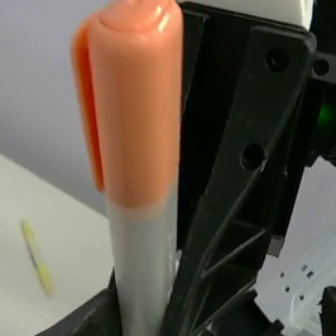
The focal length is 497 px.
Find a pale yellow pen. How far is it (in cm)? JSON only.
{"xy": [37, 258], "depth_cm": 65.5}
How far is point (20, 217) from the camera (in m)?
0.703
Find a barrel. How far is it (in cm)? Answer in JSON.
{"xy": [143, 273], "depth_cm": 13.0}
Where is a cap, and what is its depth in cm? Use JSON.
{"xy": [134, 84], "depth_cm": 9.0}
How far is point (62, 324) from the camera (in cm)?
11.2
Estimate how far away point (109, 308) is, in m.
0.134
